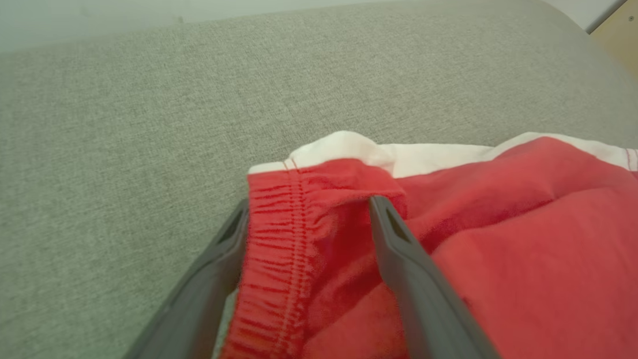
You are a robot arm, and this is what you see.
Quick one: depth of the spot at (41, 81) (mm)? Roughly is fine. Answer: about 133 mm
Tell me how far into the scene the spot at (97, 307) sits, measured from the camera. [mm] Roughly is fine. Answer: about 90 mm
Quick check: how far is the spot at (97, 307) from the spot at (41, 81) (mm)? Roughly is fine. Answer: about 121 mm
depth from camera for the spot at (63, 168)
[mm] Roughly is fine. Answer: about 111 mm
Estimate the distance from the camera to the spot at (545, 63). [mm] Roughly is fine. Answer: about 309 mm
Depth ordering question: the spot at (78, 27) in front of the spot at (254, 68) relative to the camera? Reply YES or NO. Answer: NO
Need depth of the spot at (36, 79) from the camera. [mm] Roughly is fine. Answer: about 133 mm
